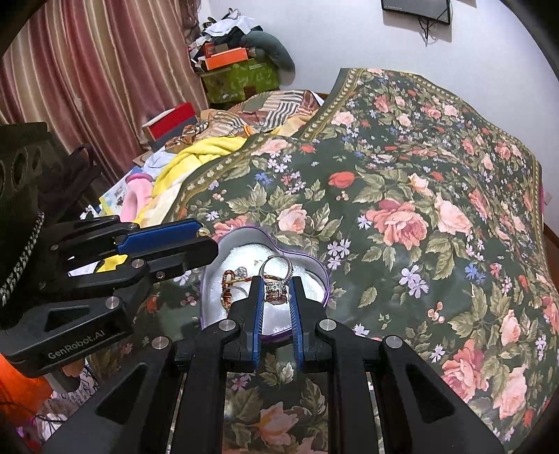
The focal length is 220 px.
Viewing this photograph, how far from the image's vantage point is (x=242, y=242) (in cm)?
19.1

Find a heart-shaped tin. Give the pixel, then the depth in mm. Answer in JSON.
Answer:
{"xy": [316, 270], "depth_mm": 160}

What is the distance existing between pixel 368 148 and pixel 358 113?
11.5 cm

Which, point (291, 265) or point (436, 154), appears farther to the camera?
point (436, 154)

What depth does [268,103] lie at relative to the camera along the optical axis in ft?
3.030

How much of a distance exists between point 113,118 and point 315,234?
1682mm

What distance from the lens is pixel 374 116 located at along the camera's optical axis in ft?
1.411

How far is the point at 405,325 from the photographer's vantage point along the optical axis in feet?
0.449

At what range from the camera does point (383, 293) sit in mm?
154

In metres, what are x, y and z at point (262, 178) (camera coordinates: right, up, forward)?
(-0.012, 0.066, 0.266)

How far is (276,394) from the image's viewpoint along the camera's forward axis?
0.129 metres

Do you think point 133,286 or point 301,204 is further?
point 301,204

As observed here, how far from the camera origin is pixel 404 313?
141 mm

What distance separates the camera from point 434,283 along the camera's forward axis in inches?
5.40

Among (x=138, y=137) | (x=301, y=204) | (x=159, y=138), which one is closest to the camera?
(x=301, y=204)

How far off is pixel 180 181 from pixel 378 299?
0.333 metres

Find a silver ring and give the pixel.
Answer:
[275,274]

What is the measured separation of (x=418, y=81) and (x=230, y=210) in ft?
2.344

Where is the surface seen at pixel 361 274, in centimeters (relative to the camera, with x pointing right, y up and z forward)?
(7.5, -3.7, 16.9)
